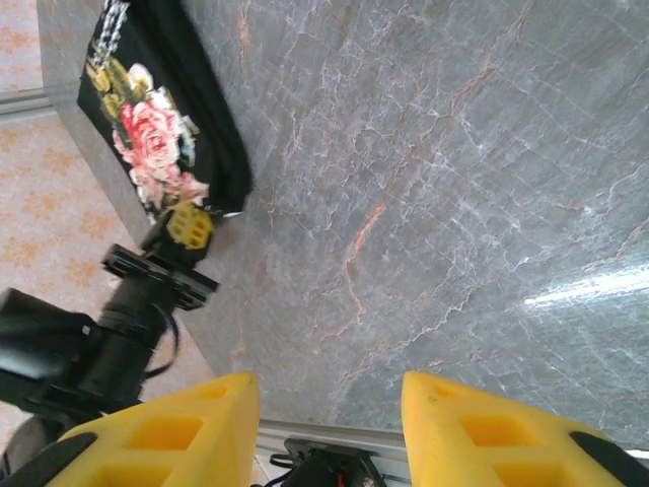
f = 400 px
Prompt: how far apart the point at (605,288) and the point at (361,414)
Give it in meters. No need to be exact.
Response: 0.29 meters

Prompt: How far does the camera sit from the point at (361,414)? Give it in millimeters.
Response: 414 millimeters

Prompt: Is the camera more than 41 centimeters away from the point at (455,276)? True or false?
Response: false

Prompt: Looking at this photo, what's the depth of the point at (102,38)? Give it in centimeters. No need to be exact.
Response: 36 centimeters

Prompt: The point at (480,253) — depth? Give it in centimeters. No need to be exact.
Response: 24 centimeters

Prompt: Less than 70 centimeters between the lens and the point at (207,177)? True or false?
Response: true

